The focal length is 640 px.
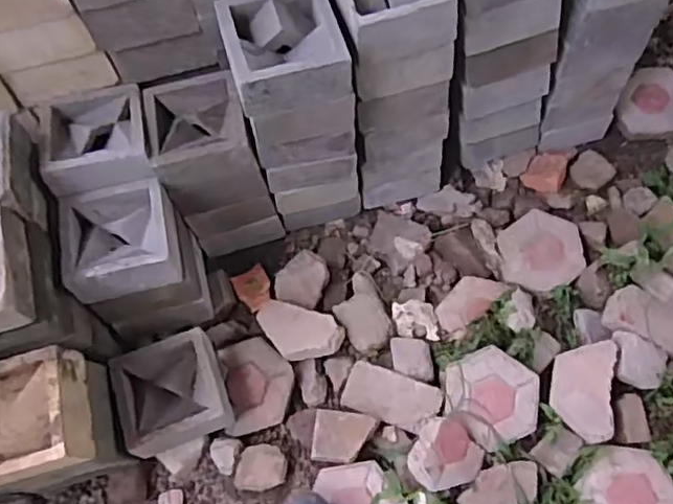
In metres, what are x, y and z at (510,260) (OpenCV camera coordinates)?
(0.426, 0.022, 1.541)

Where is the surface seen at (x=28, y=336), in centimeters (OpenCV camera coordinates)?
(-54.0, 14.8, 116.2)

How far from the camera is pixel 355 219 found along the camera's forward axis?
162.3 cm

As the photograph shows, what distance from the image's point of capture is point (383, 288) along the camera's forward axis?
1.552 m

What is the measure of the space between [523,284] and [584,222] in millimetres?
239

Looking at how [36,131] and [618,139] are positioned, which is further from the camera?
[618,139]

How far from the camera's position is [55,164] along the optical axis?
1.259 metres

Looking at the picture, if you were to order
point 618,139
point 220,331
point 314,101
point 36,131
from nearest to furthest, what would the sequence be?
point 314,101
point 36,131
point 220,331
point 618,139

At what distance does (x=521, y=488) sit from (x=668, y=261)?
614 mm

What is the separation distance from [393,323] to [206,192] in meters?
0.518

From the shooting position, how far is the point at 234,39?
1129mm

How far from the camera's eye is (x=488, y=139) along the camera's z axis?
1.531m

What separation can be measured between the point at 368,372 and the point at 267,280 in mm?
333

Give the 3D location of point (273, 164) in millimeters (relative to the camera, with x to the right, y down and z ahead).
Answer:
(-130, -184, 1355)

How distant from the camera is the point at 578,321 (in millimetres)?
1498

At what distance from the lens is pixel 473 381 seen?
4.546ft

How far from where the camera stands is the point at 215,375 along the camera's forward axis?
52.73 inches

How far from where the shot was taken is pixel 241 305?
151.6 cm

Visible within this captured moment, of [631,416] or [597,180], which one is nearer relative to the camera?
[631,416]

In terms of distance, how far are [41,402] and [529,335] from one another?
39.61 inches

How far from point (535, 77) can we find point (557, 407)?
2.390 feet

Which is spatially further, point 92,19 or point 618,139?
point 618,139

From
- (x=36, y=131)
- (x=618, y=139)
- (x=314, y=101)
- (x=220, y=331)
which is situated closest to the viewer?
(x=314, y=101)
